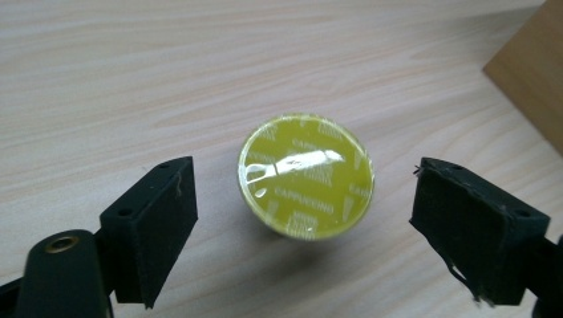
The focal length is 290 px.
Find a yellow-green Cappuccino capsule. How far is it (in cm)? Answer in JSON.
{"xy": [306, 170], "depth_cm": 10.1}
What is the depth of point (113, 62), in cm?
17.1
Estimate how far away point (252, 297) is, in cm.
11.6
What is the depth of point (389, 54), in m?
0.202
